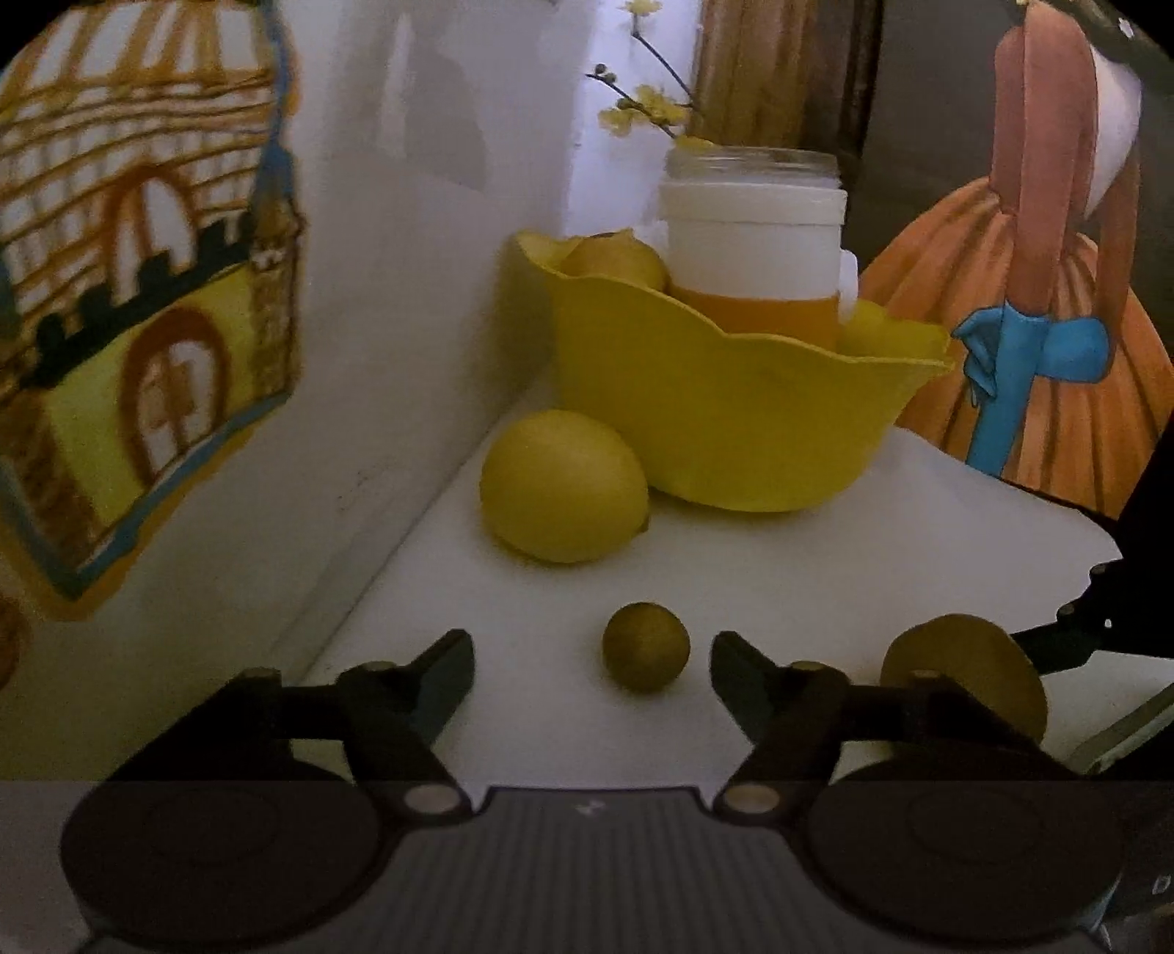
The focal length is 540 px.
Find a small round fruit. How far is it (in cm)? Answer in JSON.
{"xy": [646, 648], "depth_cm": 15.3}
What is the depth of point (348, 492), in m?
0.143
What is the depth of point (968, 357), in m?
0.501
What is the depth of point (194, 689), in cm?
8.5
